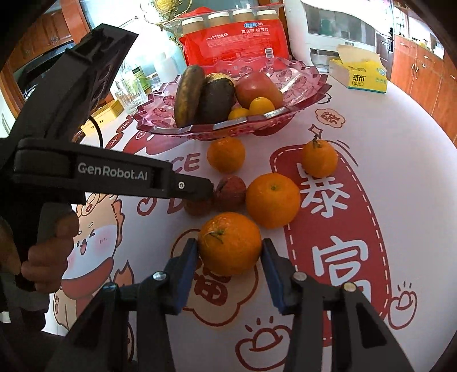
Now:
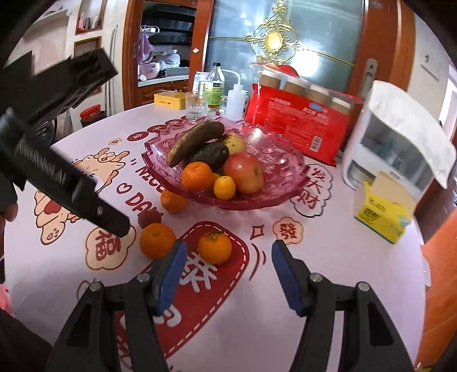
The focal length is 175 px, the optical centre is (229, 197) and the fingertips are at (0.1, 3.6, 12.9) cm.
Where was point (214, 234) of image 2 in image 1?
[314, 142]
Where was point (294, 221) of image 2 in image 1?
[325, 109]
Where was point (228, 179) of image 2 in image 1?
[261, 98]
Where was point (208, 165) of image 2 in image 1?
[226, 103]
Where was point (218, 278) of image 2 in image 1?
[343, 183]
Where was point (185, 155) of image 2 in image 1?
[197, 107]
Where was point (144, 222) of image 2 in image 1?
[234, 195]
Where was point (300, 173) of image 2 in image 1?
[301, 69]
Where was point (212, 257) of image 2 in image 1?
[330, 163]
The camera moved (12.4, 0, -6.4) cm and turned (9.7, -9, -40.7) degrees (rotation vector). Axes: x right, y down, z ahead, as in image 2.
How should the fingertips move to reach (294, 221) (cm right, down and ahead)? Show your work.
Same point in image 1: (325, 109)
Lens distortion: too large to triangulate
Depth ≈ 27.1 cm
Right of the camera ≈ 10.8 cm
Down from the camera ≈ 4.1 cm
Offset = (right, down, depth) − fingertips = (10.8, 4.1, 27.1) − (0.1, 3.6, 12.9) = (10.7, 0.5, 14.2) cm
If I closed now, would that point be between the fingertips? no
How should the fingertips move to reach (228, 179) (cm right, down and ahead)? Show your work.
Same point in image 1: (261, 98)
Lens distortion: too large to triangulate
Depth ≈ 24.8 cm
Right of the camera = (x − centre x) × depth ÷ focal length = (228 − 229) × 24.8 ÷ 175 = -0.1 cm
Down from the camera = (y − centre y) × depth ÷ focal length = (179 − 197) × 24.8 ÷ 175 = -2.6 cm
Offset = (right, down, depth) − fingertips = (-0.1, -2.6, 24.8) − (0.1, 3.6, 12.9) = (-0.2, -6.2, 11.9) cm
If I closed now, would that point be between the fingertips? no
